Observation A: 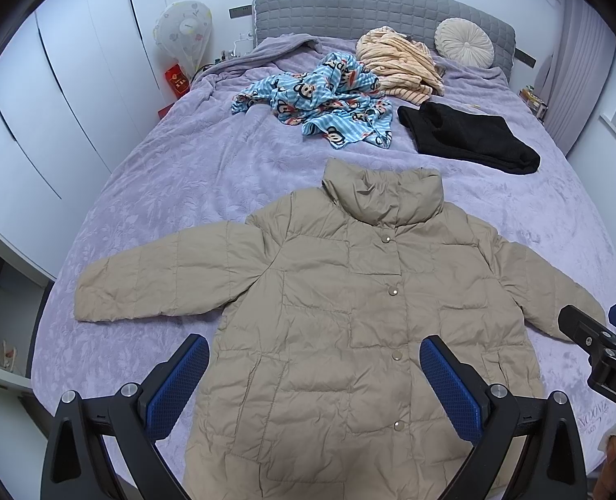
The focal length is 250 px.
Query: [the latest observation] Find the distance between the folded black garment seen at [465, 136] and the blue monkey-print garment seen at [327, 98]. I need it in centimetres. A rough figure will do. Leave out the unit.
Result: 41
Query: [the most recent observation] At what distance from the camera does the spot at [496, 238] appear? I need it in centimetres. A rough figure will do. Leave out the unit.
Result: 41
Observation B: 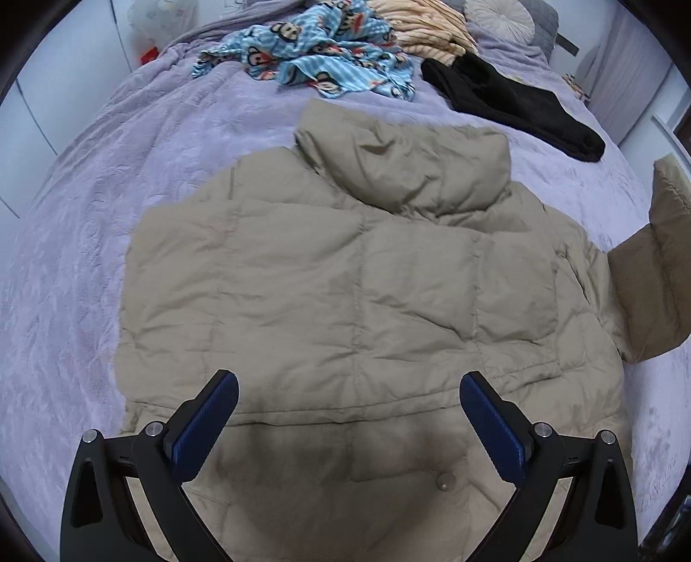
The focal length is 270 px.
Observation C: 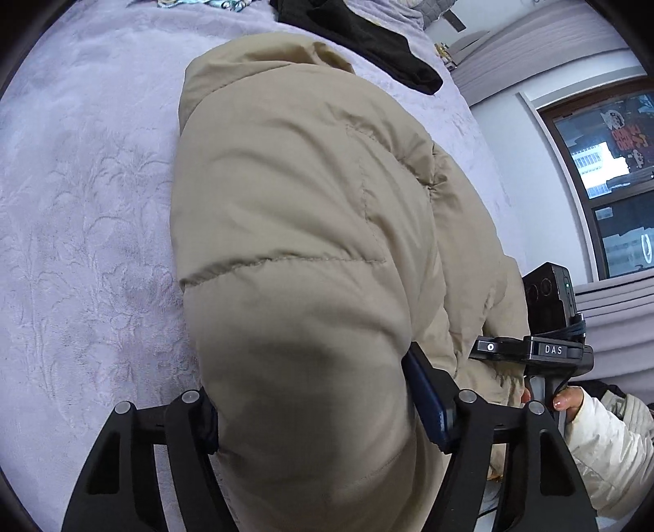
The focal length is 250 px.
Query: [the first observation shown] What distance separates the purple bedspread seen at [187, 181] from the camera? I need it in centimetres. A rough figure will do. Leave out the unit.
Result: 54
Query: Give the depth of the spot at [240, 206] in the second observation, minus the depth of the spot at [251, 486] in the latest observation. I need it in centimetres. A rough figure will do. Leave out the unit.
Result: 13
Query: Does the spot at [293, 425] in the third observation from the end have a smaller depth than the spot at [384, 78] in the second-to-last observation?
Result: yes
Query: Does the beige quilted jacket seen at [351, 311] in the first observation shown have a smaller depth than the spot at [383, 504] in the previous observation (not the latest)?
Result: no
